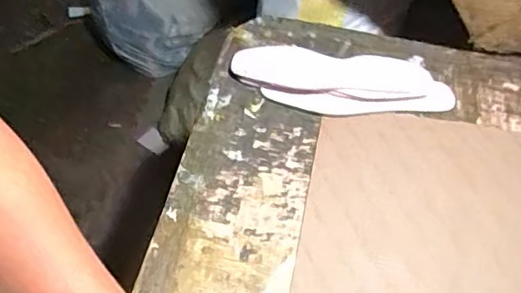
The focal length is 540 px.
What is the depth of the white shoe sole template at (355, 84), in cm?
70.9
